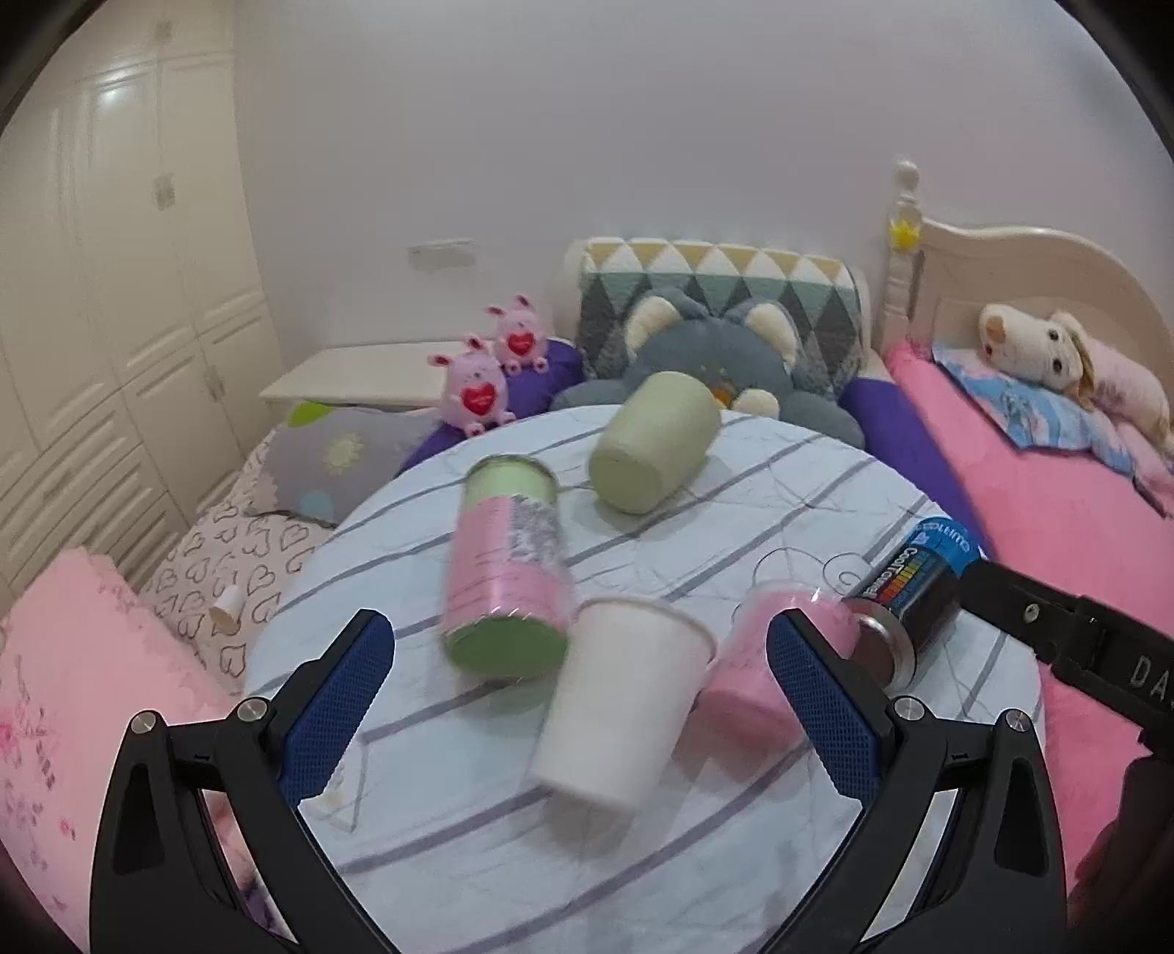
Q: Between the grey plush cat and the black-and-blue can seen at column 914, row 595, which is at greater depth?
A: the grey plush cat
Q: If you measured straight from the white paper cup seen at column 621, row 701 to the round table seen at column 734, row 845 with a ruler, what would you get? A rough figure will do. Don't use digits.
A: ten centimetres
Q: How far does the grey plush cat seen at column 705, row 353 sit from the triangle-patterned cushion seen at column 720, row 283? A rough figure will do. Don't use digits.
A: twenty-one centimetres
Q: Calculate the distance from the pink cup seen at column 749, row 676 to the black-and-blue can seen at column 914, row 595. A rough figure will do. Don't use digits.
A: ten centimetres
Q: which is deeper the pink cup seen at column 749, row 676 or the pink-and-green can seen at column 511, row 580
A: the pink-and-green can
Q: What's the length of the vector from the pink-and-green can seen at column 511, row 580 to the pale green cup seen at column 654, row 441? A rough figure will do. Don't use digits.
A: fifteen centimetres
